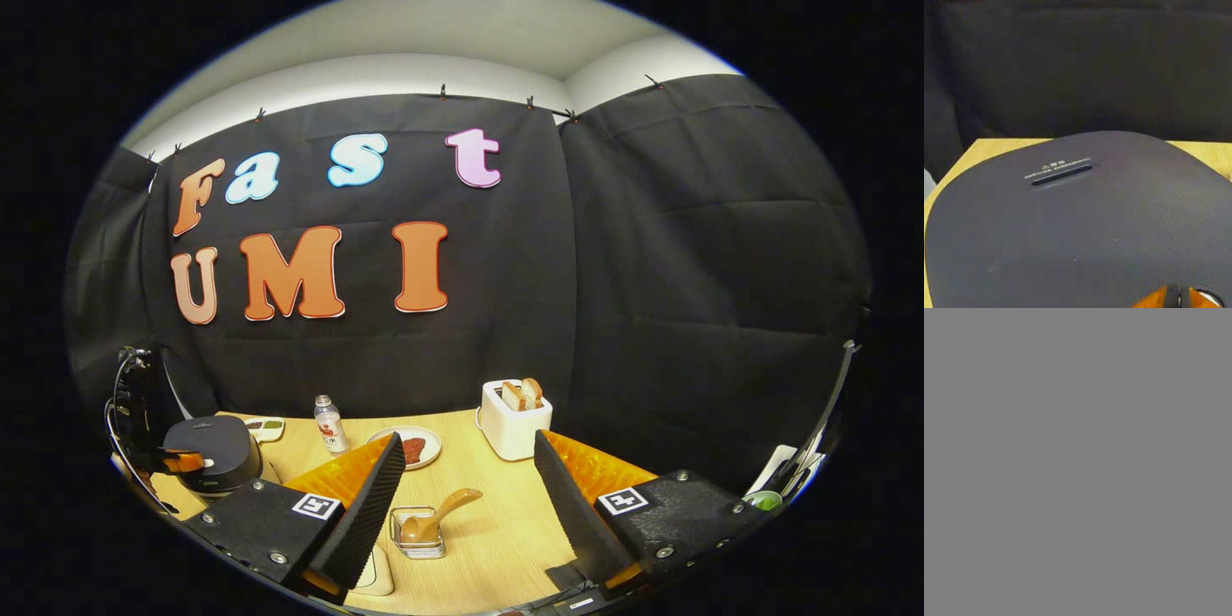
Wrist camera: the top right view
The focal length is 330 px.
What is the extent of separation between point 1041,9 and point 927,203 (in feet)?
1.55

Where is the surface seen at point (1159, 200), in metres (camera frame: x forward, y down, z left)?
(0.208, 0.036, -0.054)

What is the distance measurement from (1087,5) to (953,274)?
0.58m

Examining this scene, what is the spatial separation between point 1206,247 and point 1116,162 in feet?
0.35

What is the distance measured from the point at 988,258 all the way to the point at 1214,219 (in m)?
0.14

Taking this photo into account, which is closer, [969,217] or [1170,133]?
[969,217]

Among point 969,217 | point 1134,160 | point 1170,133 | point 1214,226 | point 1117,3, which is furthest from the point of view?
point 1170,133

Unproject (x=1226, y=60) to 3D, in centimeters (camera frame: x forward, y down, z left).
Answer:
(55.7, -21.4, -27.5)

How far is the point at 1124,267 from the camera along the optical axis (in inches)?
6.51

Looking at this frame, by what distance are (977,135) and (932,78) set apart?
0.756 feet

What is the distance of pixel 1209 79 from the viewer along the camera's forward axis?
59.1 cm

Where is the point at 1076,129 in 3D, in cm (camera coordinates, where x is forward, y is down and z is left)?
(75.2, -6.5, 0.5)

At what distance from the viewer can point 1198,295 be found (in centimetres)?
12.5

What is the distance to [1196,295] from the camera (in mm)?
125

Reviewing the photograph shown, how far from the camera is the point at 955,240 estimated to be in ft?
0.63

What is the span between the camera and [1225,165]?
0.57 m

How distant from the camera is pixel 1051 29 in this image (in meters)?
0.63

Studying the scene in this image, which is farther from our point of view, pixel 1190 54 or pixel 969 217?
pixel 1190 54

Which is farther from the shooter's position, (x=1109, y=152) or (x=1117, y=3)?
(x=1117, y=3)

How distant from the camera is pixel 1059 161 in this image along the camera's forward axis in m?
0.26

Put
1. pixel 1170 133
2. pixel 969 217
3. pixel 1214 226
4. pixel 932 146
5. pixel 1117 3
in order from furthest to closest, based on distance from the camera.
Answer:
pixel 932 146 → pixel 1170 133 → pixel 1117 3 → pixel 969 217 → pixel 1214 226

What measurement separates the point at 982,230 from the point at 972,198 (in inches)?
1.40

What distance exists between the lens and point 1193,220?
0.19 meters
